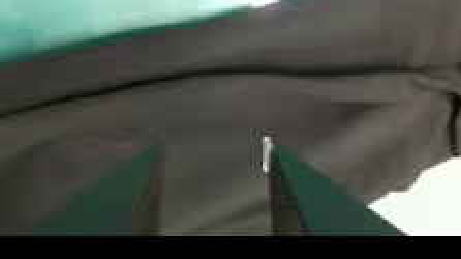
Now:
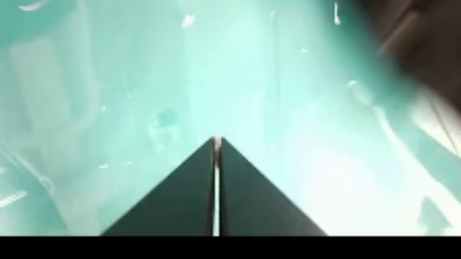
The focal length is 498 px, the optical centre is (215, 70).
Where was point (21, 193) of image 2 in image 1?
out of view
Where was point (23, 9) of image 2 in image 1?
out of view
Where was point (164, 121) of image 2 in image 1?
out of view
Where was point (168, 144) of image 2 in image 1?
out of view
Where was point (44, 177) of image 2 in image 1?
out of view
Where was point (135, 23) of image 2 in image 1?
out of view
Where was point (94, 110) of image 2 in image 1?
out of view
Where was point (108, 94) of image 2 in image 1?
out of view
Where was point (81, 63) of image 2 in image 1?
out of view
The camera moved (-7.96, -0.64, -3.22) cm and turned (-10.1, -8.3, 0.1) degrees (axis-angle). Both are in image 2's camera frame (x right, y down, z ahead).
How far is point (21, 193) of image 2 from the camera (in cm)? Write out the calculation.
In image 1: out of view, so can't triangulate
Depth ≈ 27.0 cm
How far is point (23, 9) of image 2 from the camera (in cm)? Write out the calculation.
In image 1: out of view, so can't triangulate
Depth ≈ 23.6 cm
